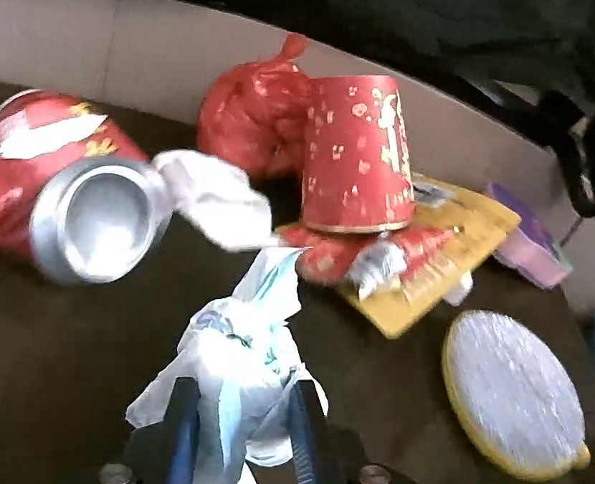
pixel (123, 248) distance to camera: 17 centimeters
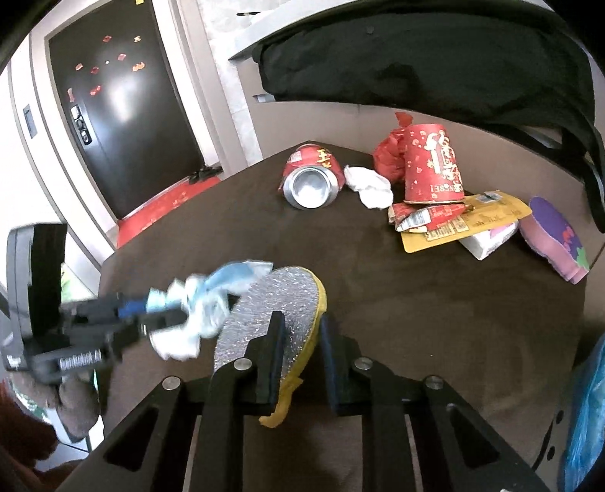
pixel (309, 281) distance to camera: 14 centimeters
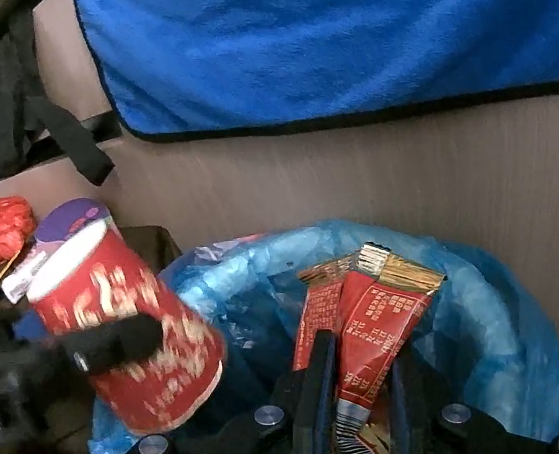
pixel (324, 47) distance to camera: 19 centimeters
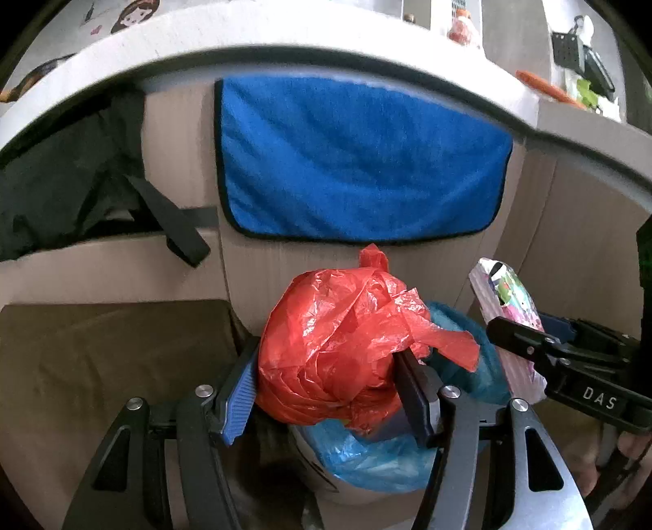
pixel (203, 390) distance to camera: 7 centimeters
